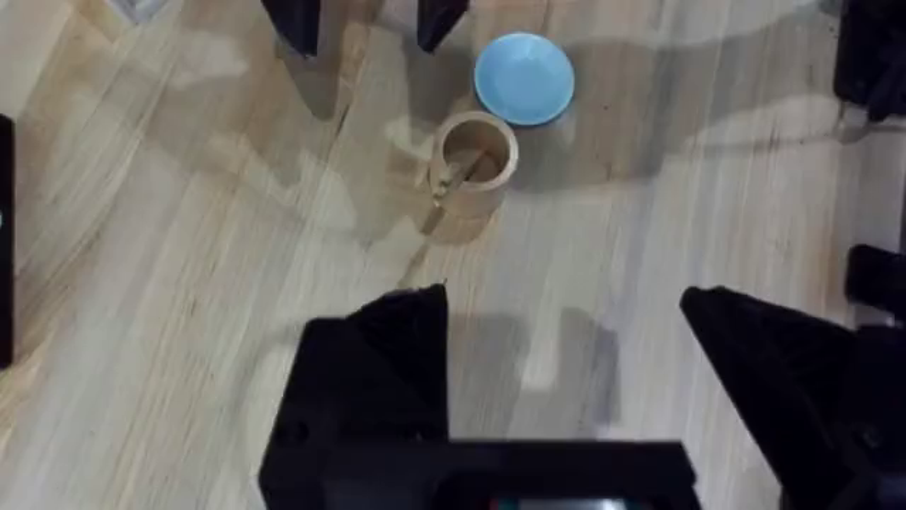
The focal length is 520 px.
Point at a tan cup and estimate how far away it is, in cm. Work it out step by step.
Pixel: (476, 148)
Opposite edges: (463, 215), (483, 112)
Size in the image = √((483 − 463)² + (215 − 112)²) = 105 px
True size ≈ 7.3 cm
Depth = focal length × true size ÷ size in the image = 520 × 7.3 ÷ 105 = 36.2 cm
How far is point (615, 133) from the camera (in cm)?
41.1
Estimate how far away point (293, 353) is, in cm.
35.8
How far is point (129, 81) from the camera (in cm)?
39.5
